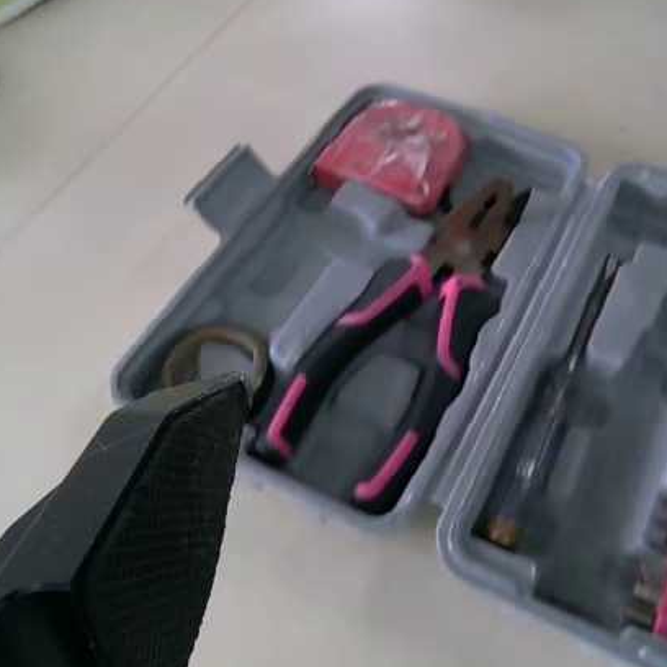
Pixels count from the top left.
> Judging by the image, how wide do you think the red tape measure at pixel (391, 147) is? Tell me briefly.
5.8cm, roughly.
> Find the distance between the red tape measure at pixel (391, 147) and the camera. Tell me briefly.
29.1cm.
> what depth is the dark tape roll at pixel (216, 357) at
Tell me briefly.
The depth is 24.6cm.
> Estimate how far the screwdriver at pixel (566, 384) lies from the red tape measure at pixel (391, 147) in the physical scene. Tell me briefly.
Estimated: 13.3cm.
